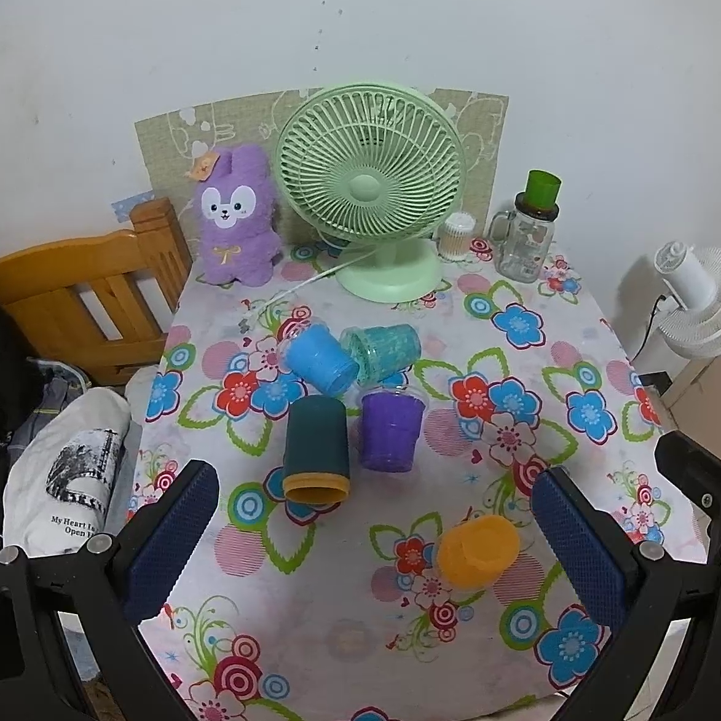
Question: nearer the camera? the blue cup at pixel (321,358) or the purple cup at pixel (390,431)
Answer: the purple cup

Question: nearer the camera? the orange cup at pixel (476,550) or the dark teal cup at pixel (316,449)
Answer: the orange cup

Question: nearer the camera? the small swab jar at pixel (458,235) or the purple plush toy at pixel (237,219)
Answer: the purple plush toy

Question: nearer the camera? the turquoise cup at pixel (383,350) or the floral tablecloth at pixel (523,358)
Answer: the turquoise cup

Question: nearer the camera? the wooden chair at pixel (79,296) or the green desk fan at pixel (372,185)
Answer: the green desk fan

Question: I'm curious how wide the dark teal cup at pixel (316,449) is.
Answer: ~65 mm

